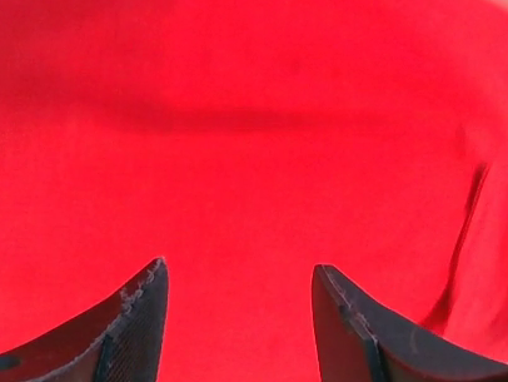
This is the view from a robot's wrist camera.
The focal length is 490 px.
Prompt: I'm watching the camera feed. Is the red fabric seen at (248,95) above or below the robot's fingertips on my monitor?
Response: Above.

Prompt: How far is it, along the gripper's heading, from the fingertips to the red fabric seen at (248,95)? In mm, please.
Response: Approximately 137 millimetres.

